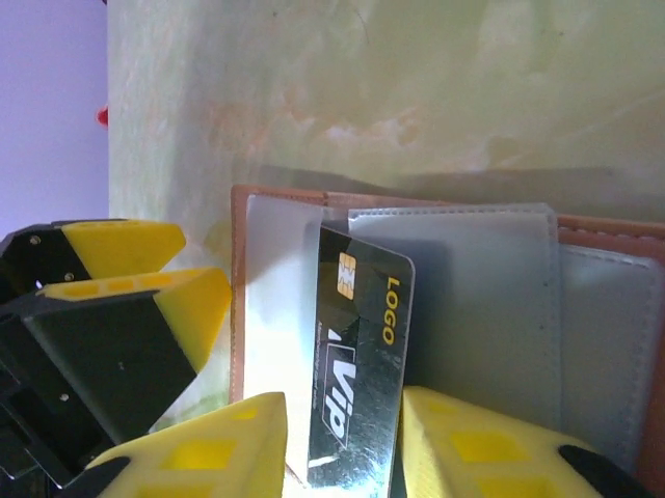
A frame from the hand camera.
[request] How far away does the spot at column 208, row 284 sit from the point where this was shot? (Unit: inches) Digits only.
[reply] 6.2
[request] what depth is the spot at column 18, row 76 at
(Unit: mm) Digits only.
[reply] 542
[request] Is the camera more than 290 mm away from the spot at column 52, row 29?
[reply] yes
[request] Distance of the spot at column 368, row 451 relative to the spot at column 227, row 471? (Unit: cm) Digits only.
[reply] 5.6
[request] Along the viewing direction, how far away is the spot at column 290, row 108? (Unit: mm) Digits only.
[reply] 157
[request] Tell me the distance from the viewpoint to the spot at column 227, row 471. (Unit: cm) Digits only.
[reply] 6.0
